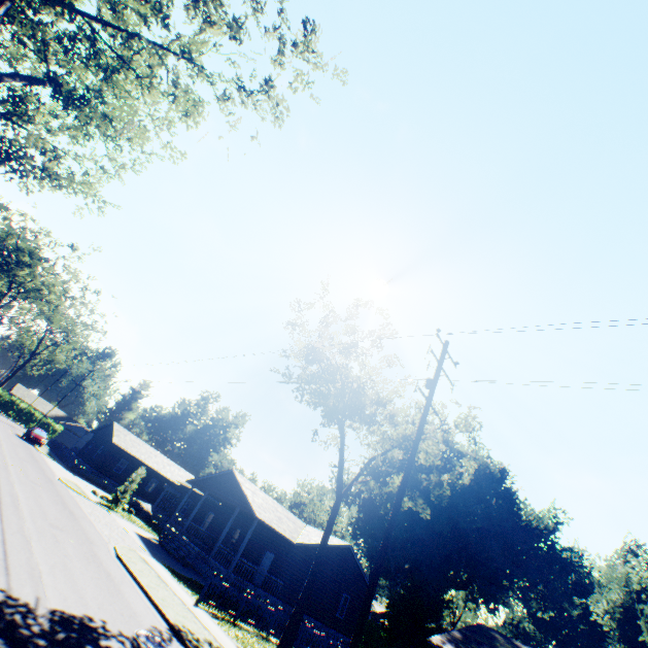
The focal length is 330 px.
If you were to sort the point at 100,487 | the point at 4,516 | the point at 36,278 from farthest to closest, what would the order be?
the point at 36,278
the point at 100,487
the point at 4,516

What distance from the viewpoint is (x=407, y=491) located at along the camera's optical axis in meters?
20.1

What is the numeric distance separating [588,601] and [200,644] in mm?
68530

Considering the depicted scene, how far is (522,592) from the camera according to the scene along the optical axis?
207 feet

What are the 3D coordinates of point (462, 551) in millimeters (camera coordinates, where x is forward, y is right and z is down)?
(40110, 16735, 27602)

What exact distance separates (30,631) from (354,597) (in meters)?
30.1

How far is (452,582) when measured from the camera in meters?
39.7

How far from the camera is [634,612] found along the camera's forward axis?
3847 cm

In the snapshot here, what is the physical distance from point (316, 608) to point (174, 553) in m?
12.0

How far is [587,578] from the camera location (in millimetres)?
56626

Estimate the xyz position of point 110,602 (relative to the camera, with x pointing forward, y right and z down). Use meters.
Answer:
(9.47, -6.10, 7.98)

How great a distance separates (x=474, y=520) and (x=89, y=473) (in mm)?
46795

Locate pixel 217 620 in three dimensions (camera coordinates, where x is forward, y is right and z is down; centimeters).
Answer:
(1435, -459, 1288)

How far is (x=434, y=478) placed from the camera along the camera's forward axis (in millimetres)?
20272

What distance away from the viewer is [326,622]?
2615cm

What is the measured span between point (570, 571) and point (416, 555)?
17109 mm

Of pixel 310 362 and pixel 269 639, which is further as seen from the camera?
pixel 310 362

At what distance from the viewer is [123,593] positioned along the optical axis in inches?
421

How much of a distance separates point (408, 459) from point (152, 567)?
14.3 metres

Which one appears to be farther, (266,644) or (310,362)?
(310,362)

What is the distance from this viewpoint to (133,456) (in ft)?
141

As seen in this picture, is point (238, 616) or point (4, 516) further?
point (238, 616)

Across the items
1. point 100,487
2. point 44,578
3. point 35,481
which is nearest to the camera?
point 44,578
